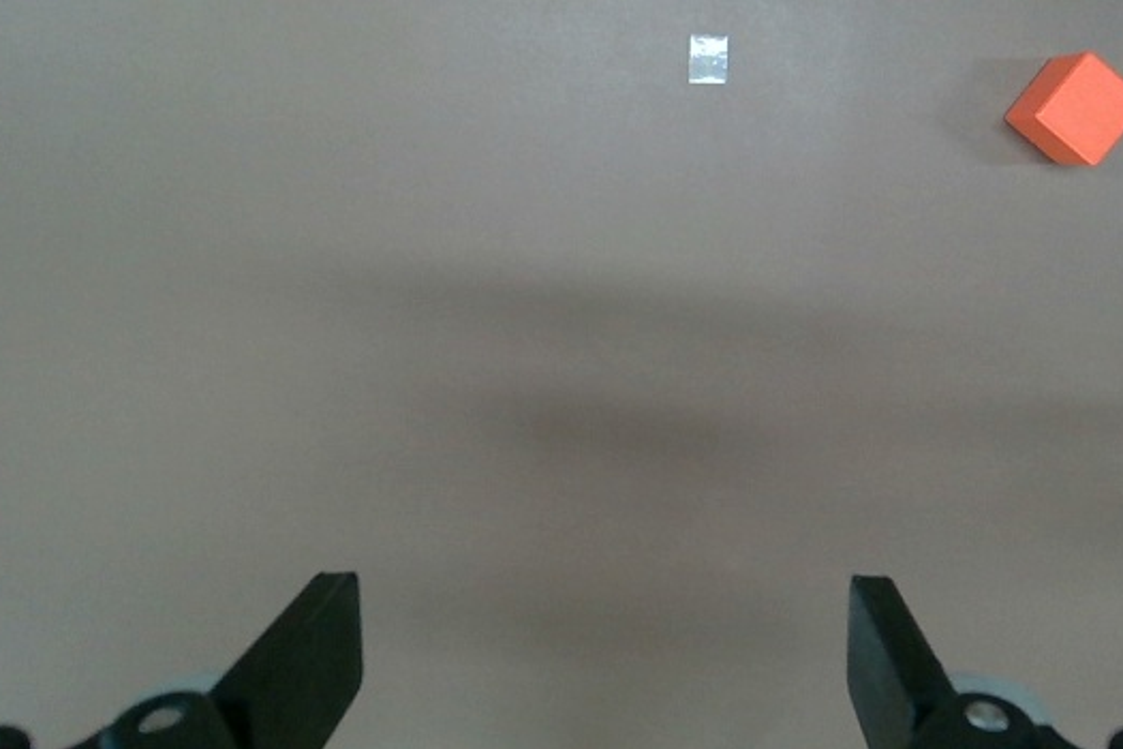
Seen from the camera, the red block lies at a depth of 19.3 inches.
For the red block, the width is 2.4 inches.
